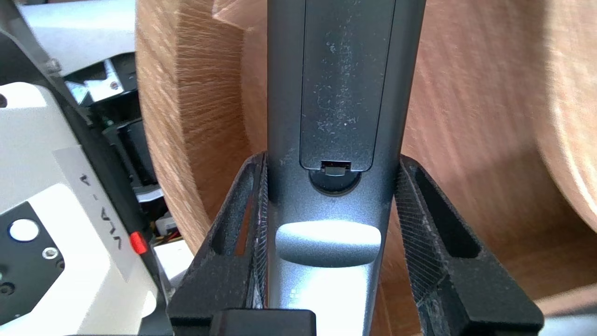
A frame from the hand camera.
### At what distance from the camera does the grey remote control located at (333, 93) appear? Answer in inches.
3.6 inches

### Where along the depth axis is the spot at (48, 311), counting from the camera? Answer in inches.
7.1 inches

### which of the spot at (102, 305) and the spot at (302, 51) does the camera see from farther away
The spot at (102, 305)

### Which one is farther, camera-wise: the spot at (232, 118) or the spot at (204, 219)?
The spot at (232, 118)

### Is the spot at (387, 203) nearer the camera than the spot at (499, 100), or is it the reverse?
The spot at (387, 203)

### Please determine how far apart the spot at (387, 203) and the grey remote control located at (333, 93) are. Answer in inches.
1.7 inches

